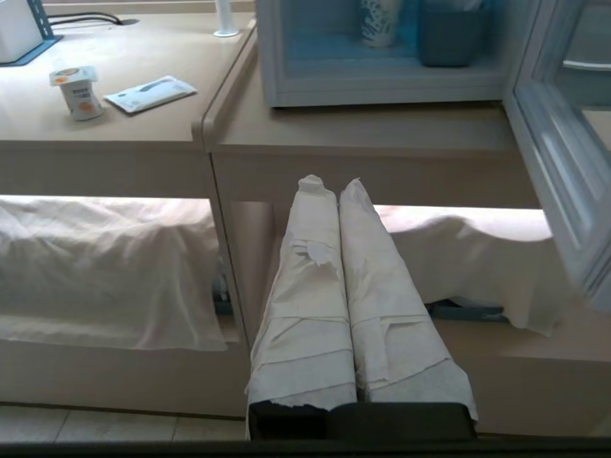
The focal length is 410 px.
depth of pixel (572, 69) 48.0cm
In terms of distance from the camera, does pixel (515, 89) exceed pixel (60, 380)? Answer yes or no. no
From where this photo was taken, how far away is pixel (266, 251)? 98.6cm
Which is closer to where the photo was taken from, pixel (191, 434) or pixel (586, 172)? pixel (586, 172)
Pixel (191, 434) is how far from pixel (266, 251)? 58.4cm
